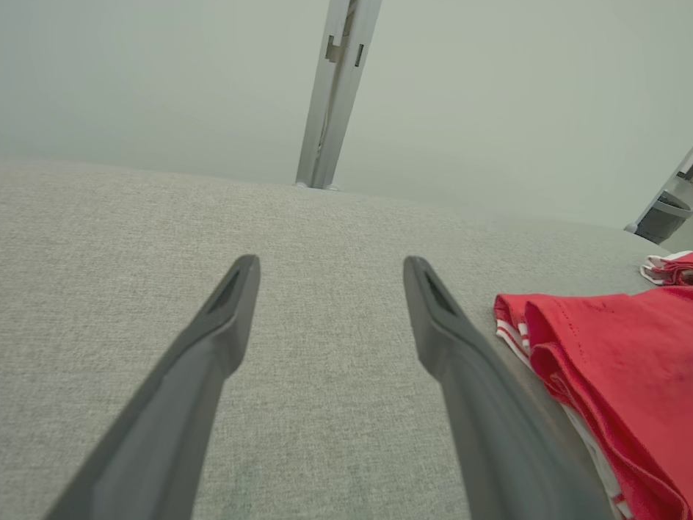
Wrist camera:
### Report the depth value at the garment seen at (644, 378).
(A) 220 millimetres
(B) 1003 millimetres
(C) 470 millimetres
(A)

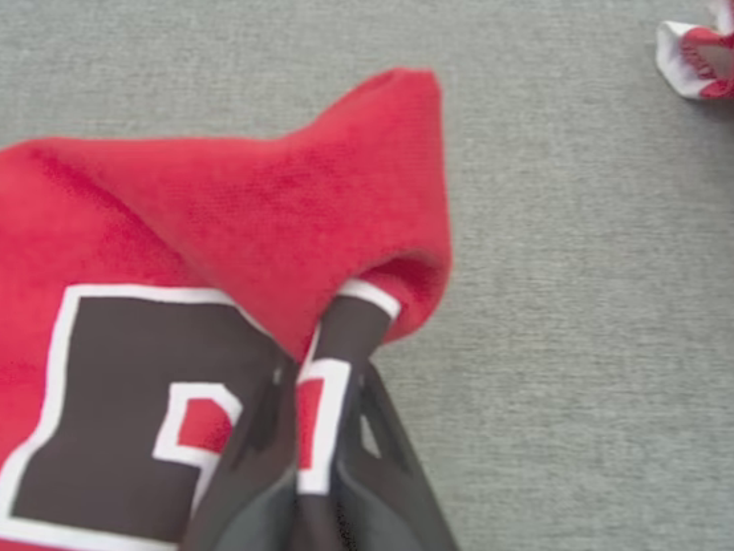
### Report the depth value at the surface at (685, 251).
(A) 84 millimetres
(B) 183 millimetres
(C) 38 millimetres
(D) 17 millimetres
(B)

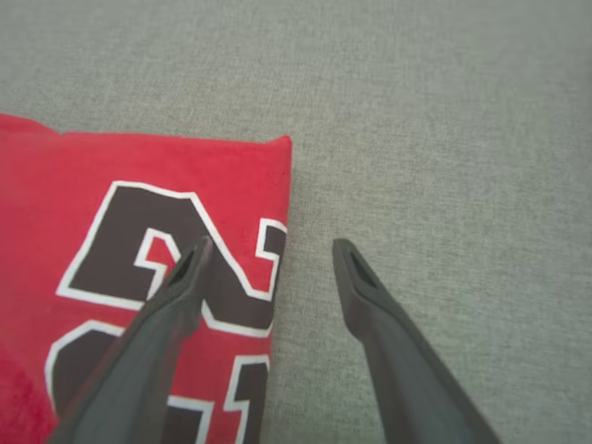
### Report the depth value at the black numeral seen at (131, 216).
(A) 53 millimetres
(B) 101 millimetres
(B)

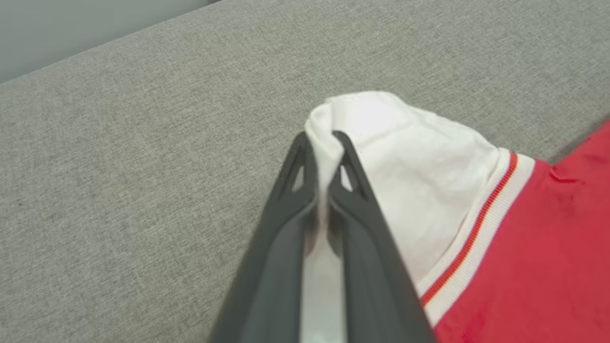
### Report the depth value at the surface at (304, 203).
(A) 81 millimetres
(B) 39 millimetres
(A)

